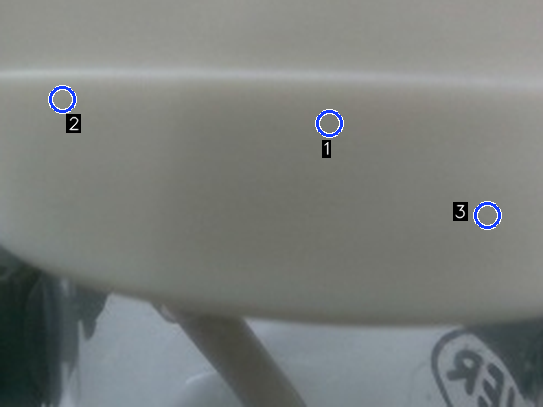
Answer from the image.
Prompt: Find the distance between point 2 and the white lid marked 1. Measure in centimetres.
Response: around 3.0 cm

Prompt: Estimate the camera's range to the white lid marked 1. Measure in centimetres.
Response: around 4.7 cm

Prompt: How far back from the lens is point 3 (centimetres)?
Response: around 5.1 cm

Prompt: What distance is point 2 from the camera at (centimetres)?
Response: around 5.2 cm

